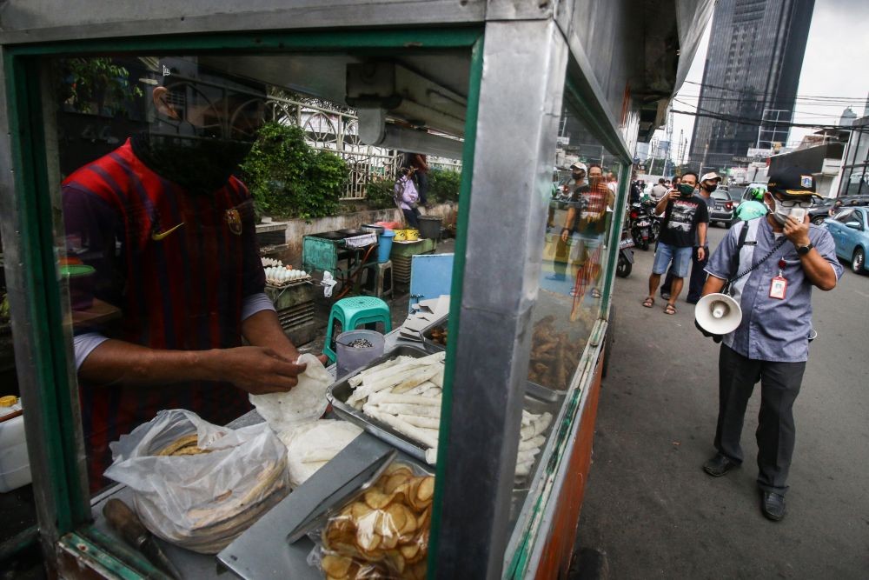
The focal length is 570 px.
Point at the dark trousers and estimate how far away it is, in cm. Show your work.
Position in the image: (767, 417)
Opposite edges: (748, 358), (776, 492)
Apparent size = sqrt((776 - 748)^2 + (492 - 358)^2) = 137 px
Physical size: about 83.2 cm
Distance = focal length * physical size / apparent size = 570 * 83.2 / 137 = 346.2 cm
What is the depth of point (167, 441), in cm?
170.9
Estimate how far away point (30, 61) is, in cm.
134.7
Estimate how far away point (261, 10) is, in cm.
108.4
